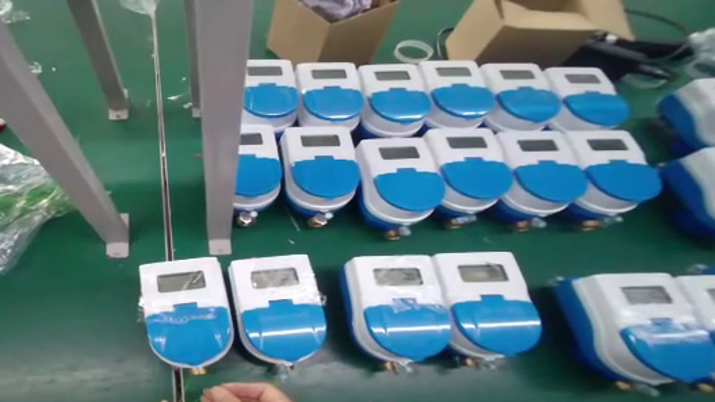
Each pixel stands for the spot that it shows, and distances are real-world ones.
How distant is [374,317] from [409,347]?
49mm

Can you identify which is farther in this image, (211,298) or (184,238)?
(184,238)

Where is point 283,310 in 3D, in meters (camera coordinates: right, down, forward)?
(-0.072, 0.149, 0.434)

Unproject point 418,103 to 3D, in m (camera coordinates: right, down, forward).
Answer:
(0.076, -0.180, 0.692)

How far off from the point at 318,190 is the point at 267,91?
0.217 metres

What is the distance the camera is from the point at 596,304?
560 mm

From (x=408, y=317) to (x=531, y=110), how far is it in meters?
0.451

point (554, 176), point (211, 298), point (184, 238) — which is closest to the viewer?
point (211, 298)

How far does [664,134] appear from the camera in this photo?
0.934 m

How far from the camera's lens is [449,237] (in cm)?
67.8

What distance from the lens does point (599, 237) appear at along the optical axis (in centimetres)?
75.9

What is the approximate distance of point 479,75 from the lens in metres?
0.751

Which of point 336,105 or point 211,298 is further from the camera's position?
point 336,105

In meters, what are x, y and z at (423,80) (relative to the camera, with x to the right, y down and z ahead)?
(0.085, -0.231, 0.722)

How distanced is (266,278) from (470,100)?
467 mm

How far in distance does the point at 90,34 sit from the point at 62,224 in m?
0.338

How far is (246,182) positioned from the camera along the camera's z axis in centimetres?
53.4

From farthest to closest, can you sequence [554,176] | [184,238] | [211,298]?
[554,176]
[184,238]
[211,298]

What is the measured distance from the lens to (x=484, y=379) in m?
0.559

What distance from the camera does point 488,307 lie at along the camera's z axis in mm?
501

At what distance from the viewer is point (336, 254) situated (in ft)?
1.970

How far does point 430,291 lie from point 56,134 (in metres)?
0.412

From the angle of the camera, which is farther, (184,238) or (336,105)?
(336,105)
